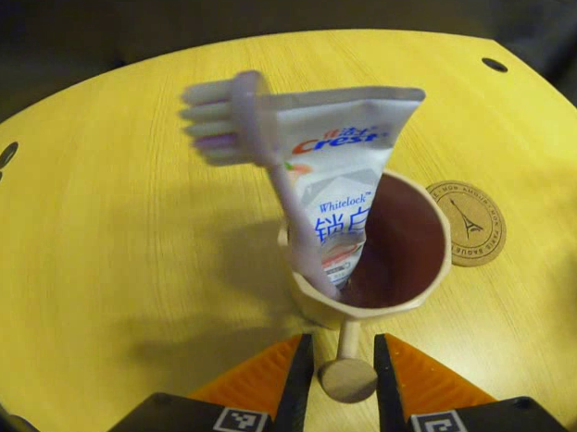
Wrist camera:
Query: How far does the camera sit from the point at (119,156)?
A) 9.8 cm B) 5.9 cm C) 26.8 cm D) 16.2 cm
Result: C) 26.8 cm
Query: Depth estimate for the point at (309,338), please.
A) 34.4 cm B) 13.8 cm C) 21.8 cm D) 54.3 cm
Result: B) 13.8 cm
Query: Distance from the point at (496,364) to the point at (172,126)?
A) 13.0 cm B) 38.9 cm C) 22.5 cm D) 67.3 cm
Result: B) 38.9 cm
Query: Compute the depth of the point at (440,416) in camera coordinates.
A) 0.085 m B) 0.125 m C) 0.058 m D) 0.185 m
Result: C) 0.058 m
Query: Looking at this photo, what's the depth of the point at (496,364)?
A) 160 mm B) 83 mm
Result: A) 160 mm
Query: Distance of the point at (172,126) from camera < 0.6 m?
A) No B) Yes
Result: B) Yes
